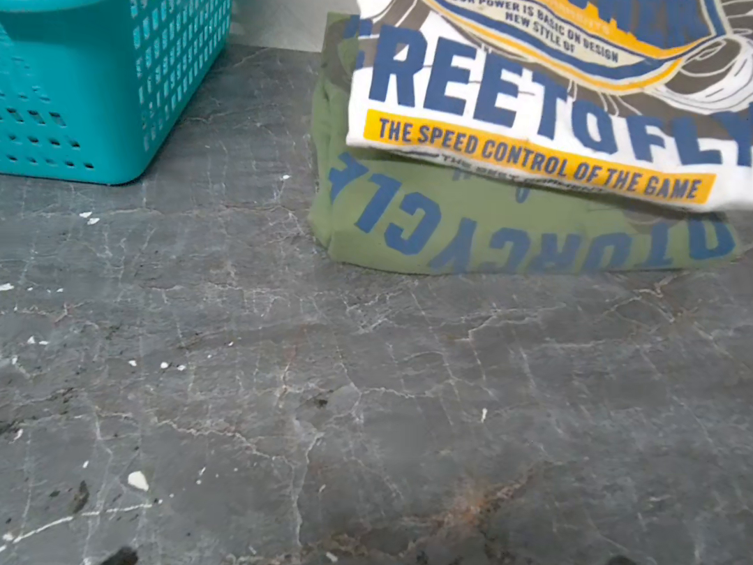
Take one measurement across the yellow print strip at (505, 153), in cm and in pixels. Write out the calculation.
Real size ≈ 15.2 cm
Edges: (365, 127), (710, 193)
Size in the image = √((710 − 365)² + (193 − 127)²) = 351 px
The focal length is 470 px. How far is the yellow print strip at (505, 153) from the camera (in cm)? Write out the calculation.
Depth = focal length × real size ÷ size in the image = 470 × 15.2 ÷ 351 = 20.4 cm
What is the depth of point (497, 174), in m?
0.21
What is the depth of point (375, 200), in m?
0.21
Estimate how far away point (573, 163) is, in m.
0.20
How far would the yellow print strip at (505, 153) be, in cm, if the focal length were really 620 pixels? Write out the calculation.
Depth = focal length × real size ÷ size in the image = 620 × 15.2 ÷ 351 = 26.8 cm
